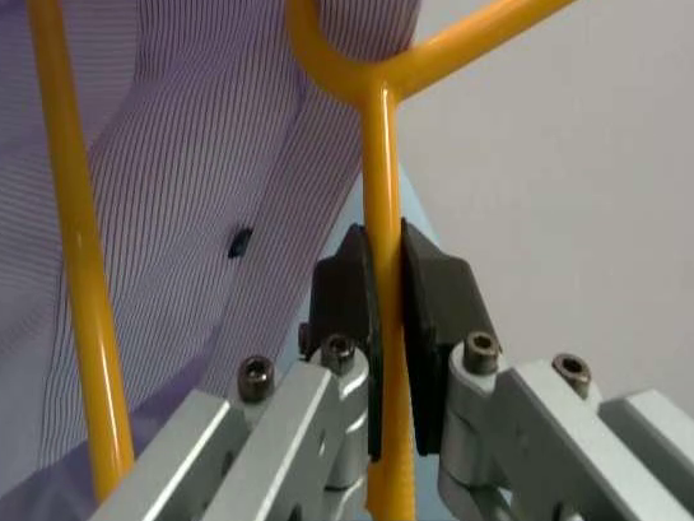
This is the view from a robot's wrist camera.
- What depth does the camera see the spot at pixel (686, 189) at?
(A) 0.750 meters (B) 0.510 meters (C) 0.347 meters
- B
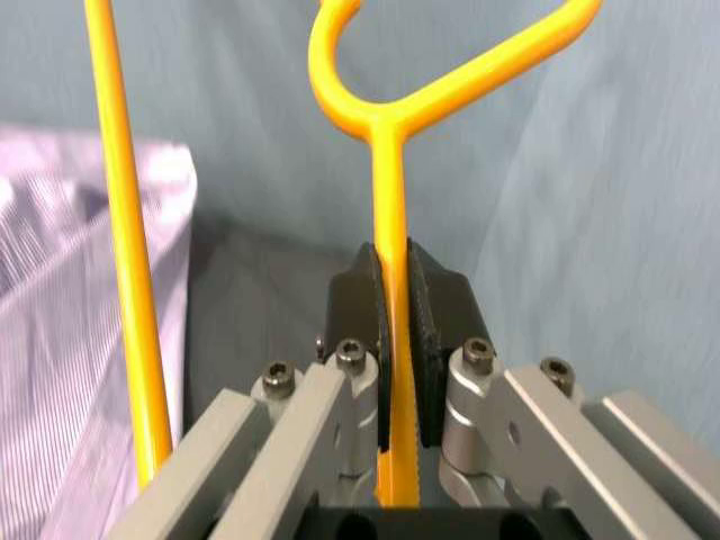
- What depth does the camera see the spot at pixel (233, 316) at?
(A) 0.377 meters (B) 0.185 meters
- A
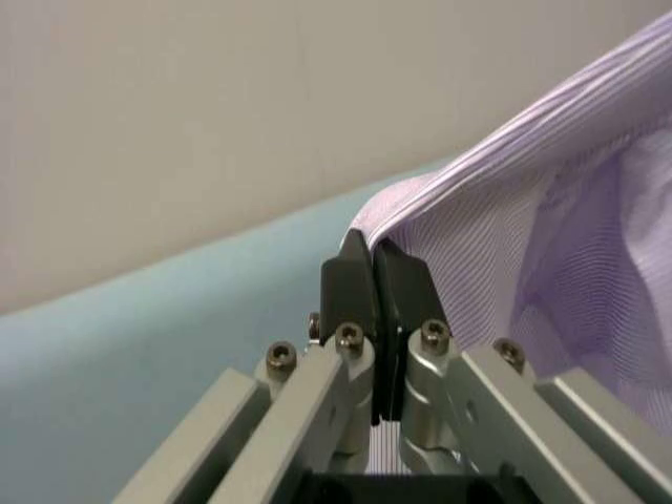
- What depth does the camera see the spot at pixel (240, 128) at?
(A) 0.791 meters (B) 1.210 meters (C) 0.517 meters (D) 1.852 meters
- C
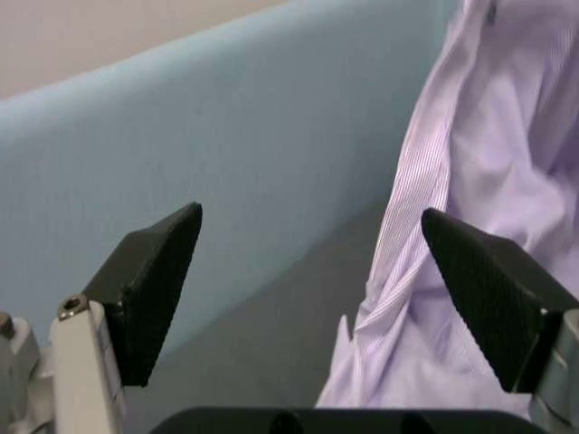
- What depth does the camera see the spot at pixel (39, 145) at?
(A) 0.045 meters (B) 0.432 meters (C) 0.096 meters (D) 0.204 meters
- B
